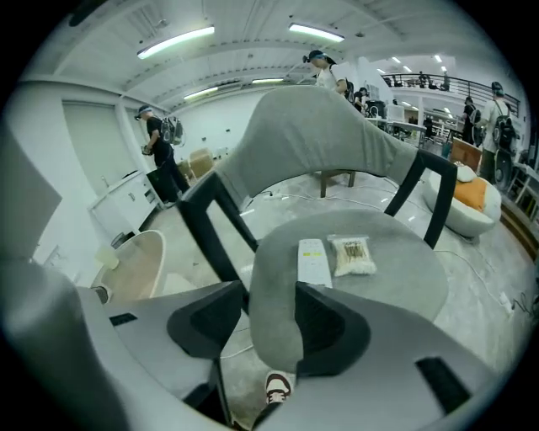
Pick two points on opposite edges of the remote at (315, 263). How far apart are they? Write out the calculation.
Physical span ≈ 5.5 cm
Edges: (297, 263), (328, 263)
Span in the image = 328 - 297 = 31 px
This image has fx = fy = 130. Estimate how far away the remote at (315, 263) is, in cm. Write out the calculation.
Distance = focal length * physical span / span in the image = 130 * 5.5 / 31 = 23.1 cm
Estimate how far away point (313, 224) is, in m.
0.327
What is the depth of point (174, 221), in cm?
146.5
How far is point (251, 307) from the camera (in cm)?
19.9
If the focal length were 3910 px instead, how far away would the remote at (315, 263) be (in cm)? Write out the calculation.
Distance = focal length * physical span / span in the image = 3910 * 5.5 / 31 = 693.7 cm
